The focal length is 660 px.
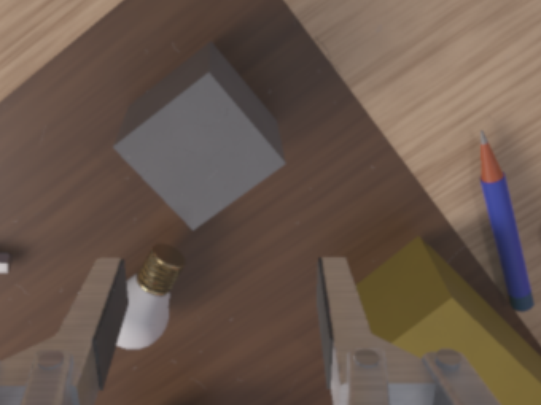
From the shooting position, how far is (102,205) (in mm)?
298

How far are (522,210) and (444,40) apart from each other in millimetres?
95

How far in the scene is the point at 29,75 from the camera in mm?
269

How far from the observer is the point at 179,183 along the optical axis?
0.246 metres

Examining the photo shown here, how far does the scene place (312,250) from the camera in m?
0.317

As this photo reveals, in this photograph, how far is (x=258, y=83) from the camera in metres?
0.276

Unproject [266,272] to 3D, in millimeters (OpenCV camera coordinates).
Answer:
(-2, 33, 321)

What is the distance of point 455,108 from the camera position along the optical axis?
288 millimetres

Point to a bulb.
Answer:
(150,297)

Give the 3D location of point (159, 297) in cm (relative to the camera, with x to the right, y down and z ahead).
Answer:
(-4.9, 4.2, 29.6)

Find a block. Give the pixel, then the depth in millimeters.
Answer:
(463,321), 279 millimeters

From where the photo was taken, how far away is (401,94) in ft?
0.930

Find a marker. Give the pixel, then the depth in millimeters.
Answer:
(505, 229), 305 millimeters

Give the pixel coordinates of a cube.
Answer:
(201, 137)

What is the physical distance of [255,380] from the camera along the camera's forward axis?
0.351 metres
